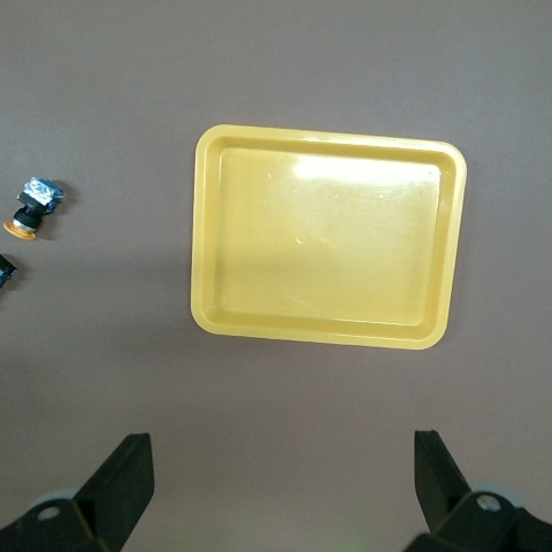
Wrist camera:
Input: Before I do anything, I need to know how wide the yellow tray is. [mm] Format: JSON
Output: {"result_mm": 330}
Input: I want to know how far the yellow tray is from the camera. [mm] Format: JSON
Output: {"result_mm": 587}
